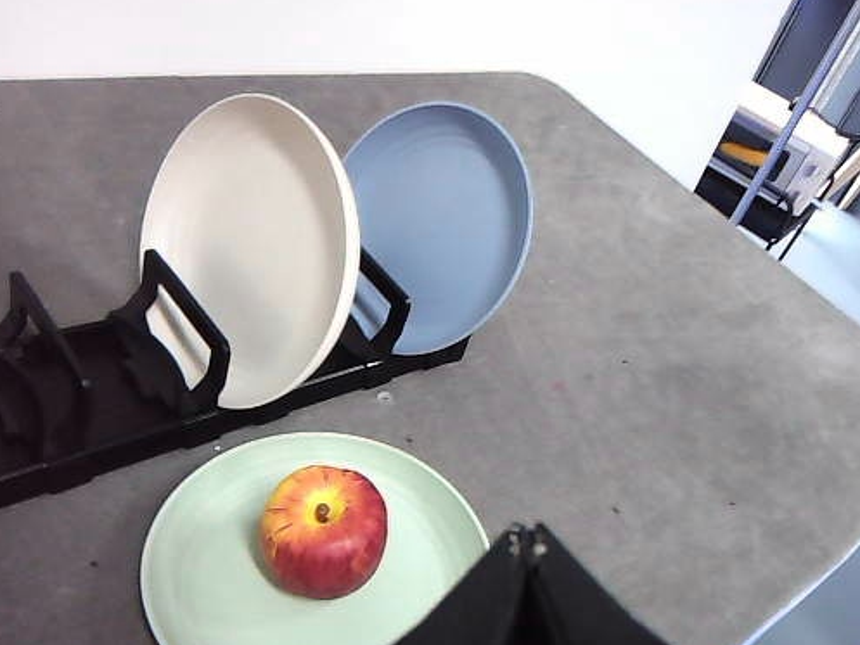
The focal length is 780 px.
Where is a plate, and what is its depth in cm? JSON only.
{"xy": [243, 640], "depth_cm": 43.4}
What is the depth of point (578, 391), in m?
0.677
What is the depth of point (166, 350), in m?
0.533
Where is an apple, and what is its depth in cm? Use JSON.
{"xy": [324, 524], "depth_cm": 44.1}
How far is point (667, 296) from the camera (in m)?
0.829
